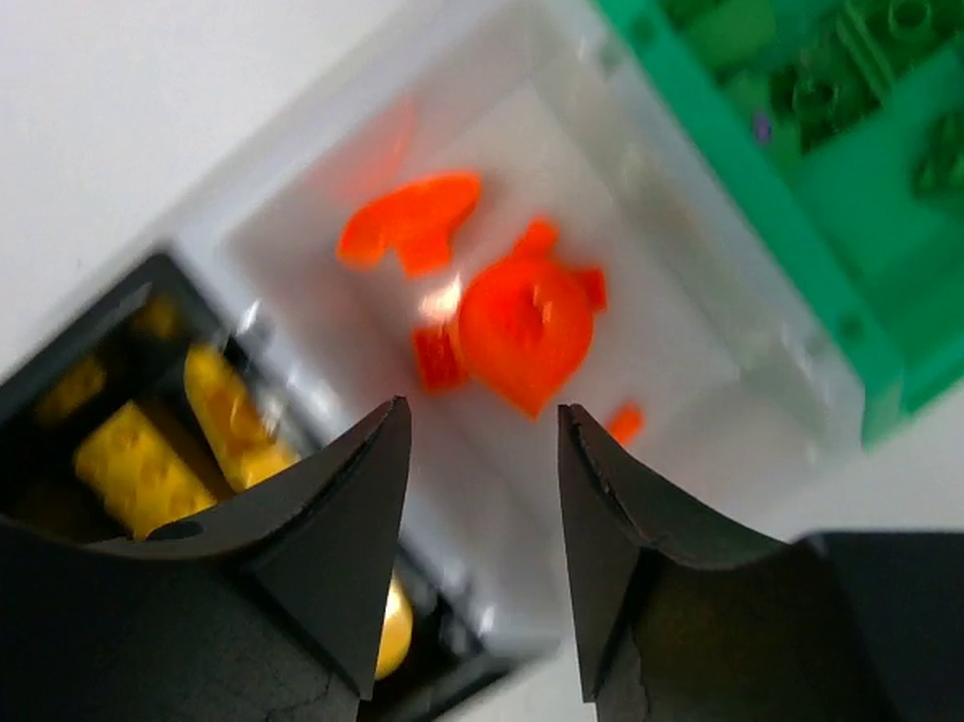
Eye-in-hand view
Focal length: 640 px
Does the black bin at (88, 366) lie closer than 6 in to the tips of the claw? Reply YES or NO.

YES

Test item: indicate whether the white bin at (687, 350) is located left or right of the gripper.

right

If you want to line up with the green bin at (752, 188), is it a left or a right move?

right

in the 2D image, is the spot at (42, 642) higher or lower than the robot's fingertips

lower

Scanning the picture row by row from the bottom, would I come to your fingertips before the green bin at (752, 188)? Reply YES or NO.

YES

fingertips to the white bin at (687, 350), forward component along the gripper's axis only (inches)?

approx. 2.6 in

